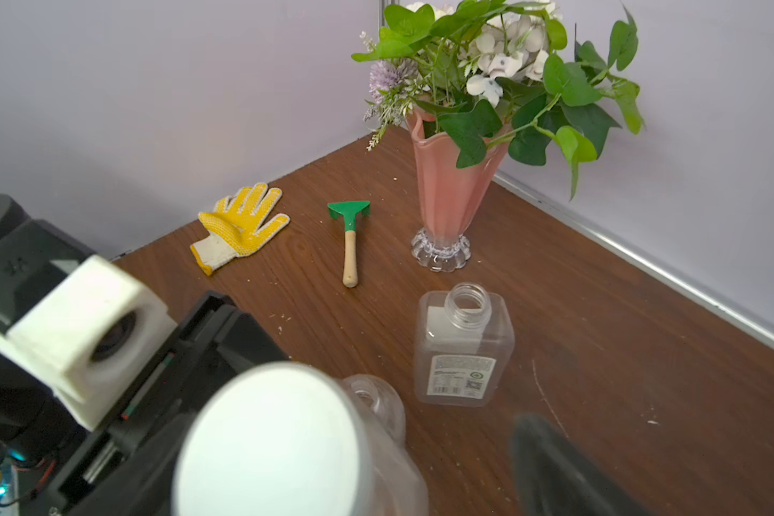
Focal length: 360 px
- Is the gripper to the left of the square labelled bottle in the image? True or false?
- True
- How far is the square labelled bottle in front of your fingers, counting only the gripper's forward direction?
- About 196 mm
